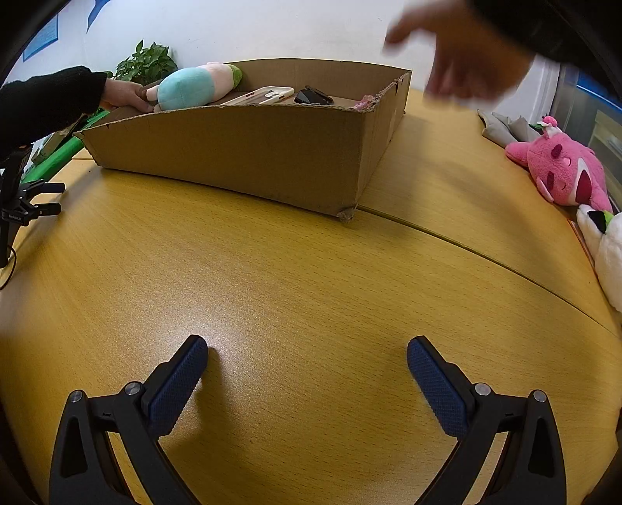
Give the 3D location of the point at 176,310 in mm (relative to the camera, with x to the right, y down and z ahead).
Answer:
(-77, 25, 123)

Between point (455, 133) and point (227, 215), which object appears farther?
point (455, 133)

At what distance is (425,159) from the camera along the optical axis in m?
0.230

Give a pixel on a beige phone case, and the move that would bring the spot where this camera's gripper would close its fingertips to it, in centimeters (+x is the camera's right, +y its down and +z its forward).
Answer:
[264,95], offset (-7.5, -33.5, 20.2)

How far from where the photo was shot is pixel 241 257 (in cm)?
14.6

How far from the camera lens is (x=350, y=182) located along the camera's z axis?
0.136 meters

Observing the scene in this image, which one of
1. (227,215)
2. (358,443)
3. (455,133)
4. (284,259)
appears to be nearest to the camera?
(358,443)

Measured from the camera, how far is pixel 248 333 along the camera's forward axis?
11.7 centimetres

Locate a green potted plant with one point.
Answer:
(148, 64)

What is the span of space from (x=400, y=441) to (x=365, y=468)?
2.1 cm

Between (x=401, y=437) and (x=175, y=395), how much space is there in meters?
0.099

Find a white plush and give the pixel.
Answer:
(607, 253)

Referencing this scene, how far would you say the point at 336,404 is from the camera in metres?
0.096

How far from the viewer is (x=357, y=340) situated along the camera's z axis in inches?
4.49

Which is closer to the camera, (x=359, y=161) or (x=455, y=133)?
(x=359, y=161)

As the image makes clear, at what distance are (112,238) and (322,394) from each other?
21.0cm

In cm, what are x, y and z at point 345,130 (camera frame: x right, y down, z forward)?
(2.0, -7.1, 10.8)

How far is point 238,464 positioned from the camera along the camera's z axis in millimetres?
77

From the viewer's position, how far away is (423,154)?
0.783 feet

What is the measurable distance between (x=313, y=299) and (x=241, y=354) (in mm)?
48

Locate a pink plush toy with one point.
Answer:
[564, 175]

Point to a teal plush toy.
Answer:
(191, 88)
